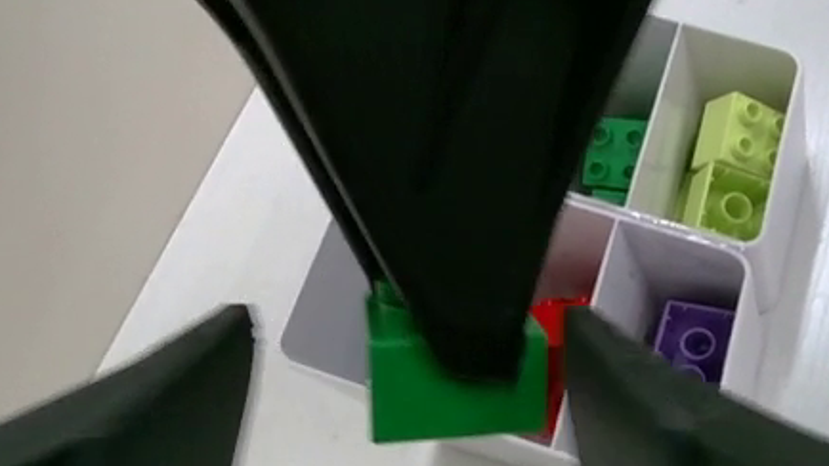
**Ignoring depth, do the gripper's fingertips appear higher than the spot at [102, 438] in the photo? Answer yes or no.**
yes

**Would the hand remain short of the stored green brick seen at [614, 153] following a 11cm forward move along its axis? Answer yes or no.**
yes

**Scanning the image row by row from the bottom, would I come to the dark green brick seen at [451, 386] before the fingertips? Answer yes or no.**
yes

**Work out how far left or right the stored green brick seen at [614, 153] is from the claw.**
right: 9.0cm

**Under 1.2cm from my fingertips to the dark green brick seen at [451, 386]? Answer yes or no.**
no

